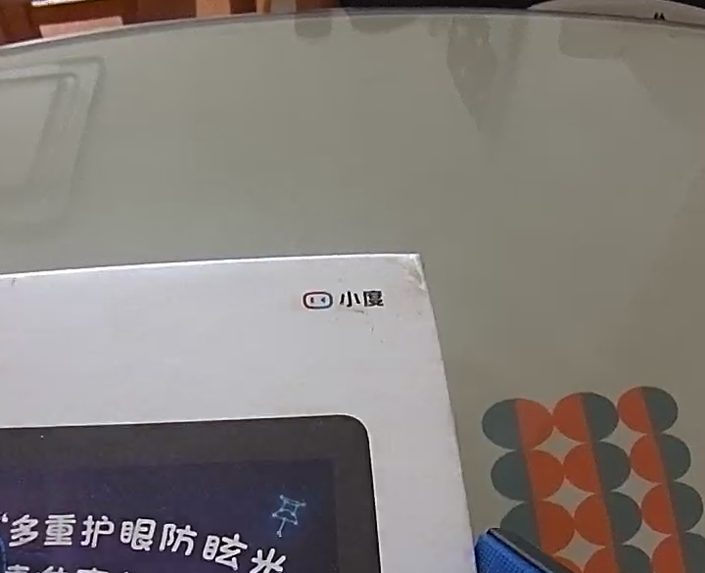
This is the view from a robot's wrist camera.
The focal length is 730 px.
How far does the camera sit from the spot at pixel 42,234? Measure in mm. The depth is 280 millimetres.
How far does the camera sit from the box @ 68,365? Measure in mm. The depth is 147 millimetres.
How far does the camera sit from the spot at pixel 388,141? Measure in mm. The depth is 321 millimetres.
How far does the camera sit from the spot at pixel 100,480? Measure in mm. The depth is 133 millimetres.
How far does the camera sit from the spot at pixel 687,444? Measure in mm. The depth is 243 millimetres.
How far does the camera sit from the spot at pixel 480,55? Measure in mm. The depth is 366 millimetres.
